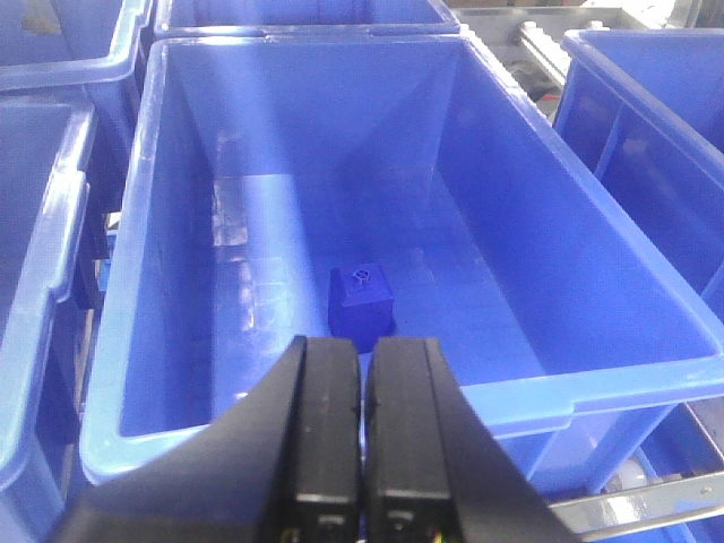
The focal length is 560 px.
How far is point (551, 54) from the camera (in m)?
1.06
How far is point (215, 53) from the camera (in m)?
0.59
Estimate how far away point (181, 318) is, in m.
0.45
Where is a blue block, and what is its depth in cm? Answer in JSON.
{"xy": [360, 293], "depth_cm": 45.9}
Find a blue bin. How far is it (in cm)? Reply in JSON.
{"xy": [295, 158], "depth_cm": 68.8}
